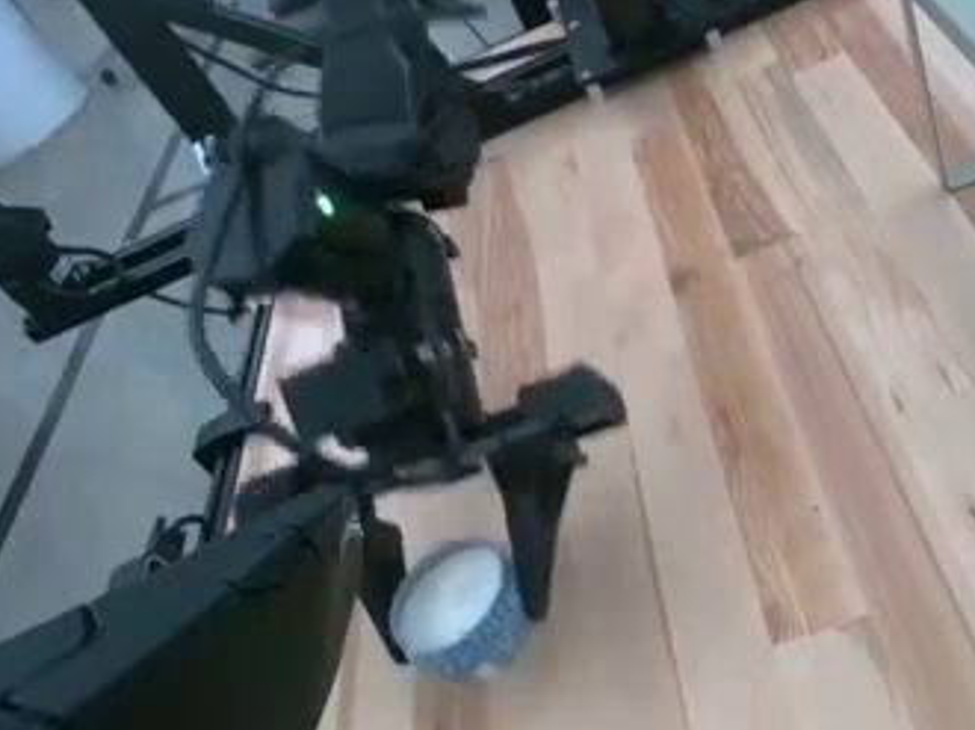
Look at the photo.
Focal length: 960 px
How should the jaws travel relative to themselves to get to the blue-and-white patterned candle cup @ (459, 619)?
left by 74 mm, down by 190 mm, forward by 253 mm

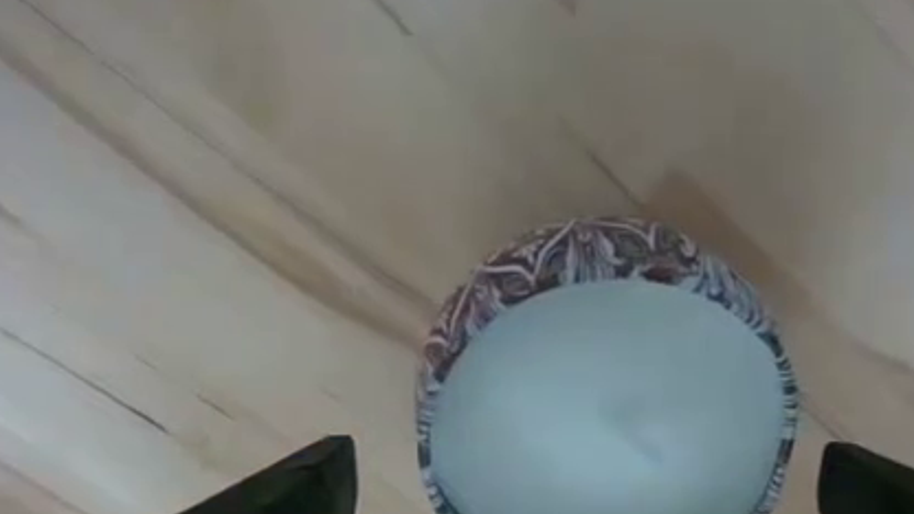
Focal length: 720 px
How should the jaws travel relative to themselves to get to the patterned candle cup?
right by 2 mm, up by 13 mm, forward by 2 mm

